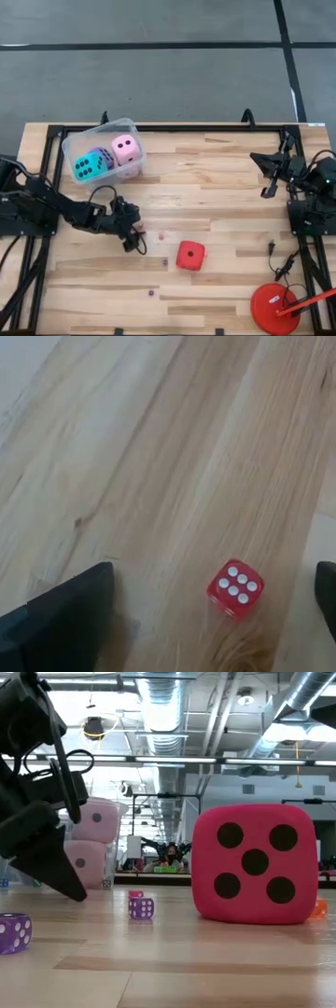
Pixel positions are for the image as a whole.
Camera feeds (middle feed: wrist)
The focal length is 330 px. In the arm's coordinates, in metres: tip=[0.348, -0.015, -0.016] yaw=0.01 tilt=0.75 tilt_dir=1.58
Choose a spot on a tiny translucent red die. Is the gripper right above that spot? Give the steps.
Tiny translucent red die: at (235, 586)
Where the gripper would land: (219, 576)
Error right in the picture ~ 0.004 m
Error up in the picture ~ -0.006 m
Picture right, in the arm's axes = (cos(yaw), sin(yaw)) = (cos(0.01), sin(0.01)) = (1.000, 0.010)
Picture up, in the arm's axes = (-sin(yaw), cos(yaw)) = (-0.010, 1.000)
Move = error right * picture right + error up * picture up = 0.004 * (1.000, 0.010) + (-0.006) * (-0.010, 1.000) = (0.004, -0.006) m
New position = tip + move = (0.348, -0.015) + (0.004, -0.006) = (0.352, -0.021) m
Length of the move = sqrt(0.004**2 + (-0.006)**2) = 0.007 m
Lined up (within 0.02 m)? 0.007 < 0.02, so yes
